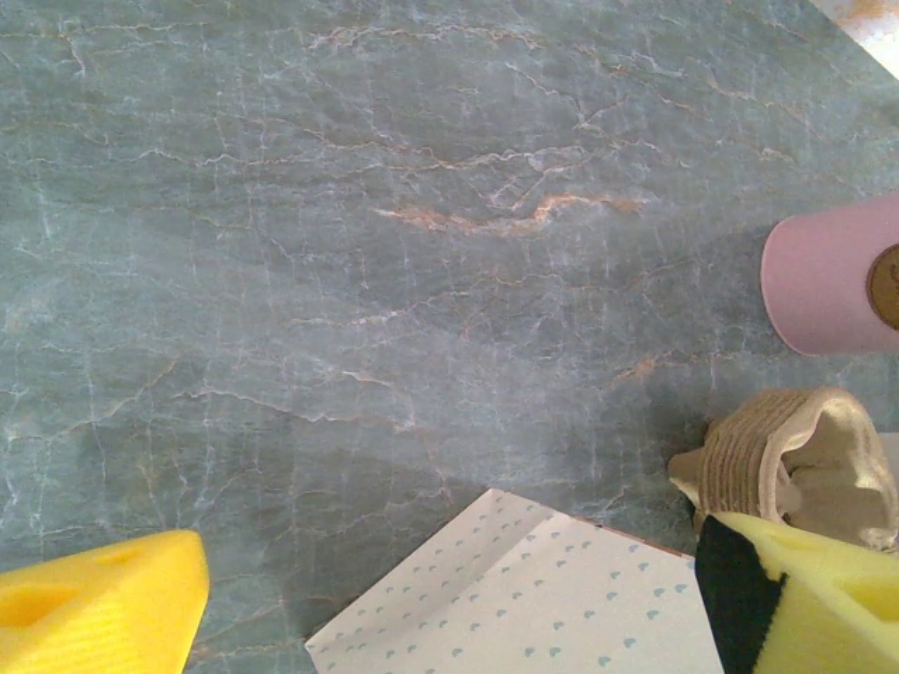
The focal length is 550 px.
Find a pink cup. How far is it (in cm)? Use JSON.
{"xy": [819, 256], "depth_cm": 35.7}
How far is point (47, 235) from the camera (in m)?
0.20
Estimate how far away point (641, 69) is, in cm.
35.3
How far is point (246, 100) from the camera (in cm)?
24.0
